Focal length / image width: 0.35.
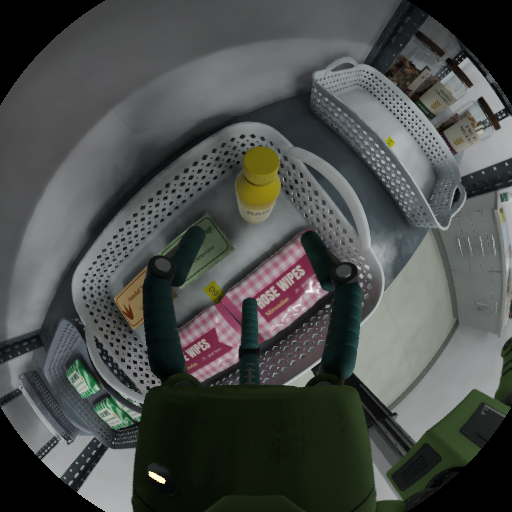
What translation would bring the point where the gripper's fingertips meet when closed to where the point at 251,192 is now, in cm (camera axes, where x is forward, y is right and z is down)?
(1.1, -0.1, -6.0)

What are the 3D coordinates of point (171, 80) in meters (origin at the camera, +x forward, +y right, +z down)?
(0.114, -0.094, -0.195)

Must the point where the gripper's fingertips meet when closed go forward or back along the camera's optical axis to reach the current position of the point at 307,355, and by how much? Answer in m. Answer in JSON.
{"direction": "forward", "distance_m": 0.047}

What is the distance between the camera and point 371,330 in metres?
1.17

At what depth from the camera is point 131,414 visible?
0.20 metres

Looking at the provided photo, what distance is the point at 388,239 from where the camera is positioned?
249 millimetres

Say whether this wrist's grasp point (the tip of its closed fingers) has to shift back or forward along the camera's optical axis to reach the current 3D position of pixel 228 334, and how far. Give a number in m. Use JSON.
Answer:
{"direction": "forward", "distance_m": 0.082}

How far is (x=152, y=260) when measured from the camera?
0.235 ft

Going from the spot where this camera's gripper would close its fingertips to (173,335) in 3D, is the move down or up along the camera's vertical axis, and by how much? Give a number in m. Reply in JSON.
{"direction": "down", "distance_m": 0.020}

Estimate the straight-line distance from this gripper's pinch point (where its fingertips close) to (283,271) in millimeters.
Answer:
92

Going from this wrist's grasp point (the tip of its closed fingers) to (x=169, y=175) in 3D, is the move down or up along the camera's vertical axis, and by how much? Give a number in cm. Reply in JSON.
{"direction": "up", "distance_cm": 9.6}

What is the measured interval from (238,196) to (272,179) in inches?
1.66

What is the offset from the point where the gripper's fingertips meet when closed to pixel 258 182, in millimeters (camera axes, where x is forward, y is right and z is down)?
(-8, 5, -61)

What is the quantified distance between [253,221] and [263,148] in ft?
0.38

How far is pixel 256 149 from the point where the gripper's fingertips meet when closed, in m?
0.09

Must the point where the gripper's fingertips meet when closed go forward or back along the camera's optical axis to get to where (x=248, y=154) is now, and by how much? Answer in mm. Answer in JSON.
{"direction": "back", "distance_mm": 19}

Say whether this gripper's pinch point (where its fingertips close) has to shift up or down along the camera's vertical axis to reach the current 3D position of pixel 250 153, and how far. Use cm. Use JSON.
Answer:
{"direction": "up", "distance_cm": 8.0}

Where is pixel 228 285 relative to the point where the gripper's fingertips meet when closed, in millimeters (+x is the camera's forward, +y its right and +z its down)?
(104, -34, 31)

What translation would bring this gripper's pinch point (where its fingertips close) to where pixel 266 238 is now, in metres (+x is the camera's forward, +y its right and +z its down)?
(0.108, 0.017, -0.032)

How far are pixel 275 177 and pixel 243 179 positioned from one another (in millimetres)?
27
